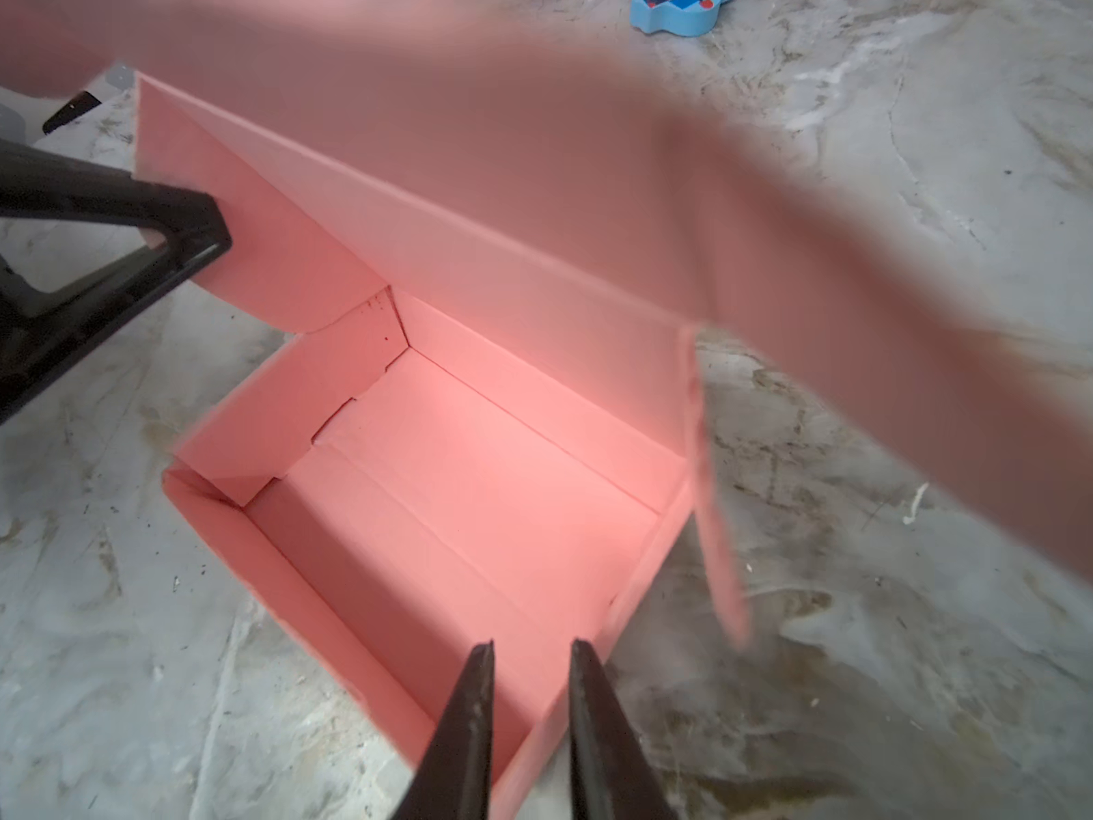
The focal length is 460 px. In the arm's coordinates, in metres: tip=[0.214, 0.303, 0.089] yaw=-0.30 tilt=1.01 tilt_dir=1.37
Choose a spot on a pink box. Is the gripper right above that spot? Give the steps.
Pink box: at (434, 482)
Where the gripper would land: (560, 680)
Error right in the picture ≈ -0.050 m
Error up in the picture ≈ 0.069 m
Picture right, in the arm's axes = (cos(yaw), sin(yaw)) = (cos(-0.30), sin(-0.30)) = (0.955, -0.296)
Picture up, in the arm's axes = (-sin(yaw), cos(yaw)) = (0.296, 0.955)
Move = error right * picture right + error up * picture up = -0.050 * (0.955, -0.296) + 0.069 * (0.296, 0.955) = (-0.027, 0.081) m
New position = tip + move = (0.214, 0.303) + (-0.027, 0.081) = (0.187, 0.384) m
Length of the move = sqrt((-0.027)^2 + 0.081^2) = 0.085 m
Lined up (within 0.02 m)? 0.085 >= 0.02, so no
